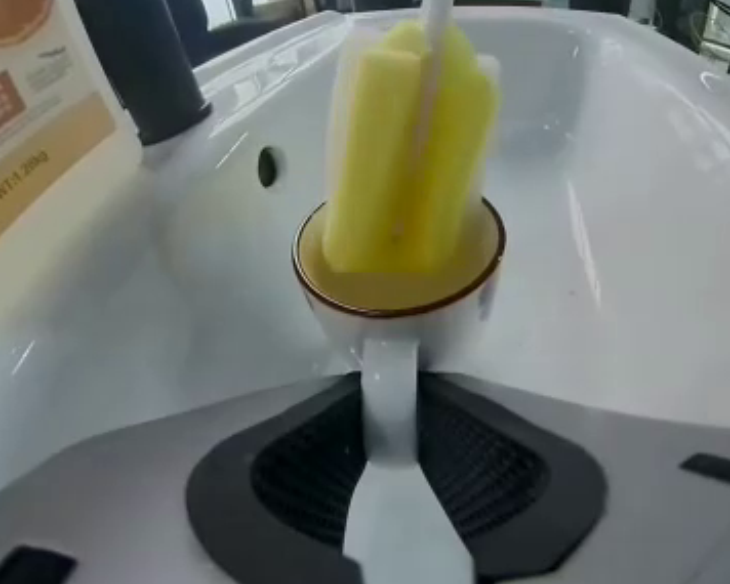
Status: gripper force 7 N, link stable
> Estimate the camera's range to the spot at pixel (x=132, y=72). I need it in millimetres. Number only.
105
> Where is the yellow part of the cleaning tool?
It is in the mouth of the cup.
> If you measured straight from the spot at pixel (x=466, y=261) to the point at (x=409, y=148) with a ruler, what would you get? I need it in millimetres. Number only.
48
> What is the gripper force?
7 N
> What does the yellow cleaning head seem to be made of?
It seems to be made of sponge foam.
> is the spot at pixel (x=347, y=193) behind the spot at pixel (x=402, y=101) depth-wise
Yes
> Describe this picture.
A gripper holds a cup with a dark rim over a white basin while a yellow sponge on a stick is in the cup, with a labelled container and a black tap at the left.
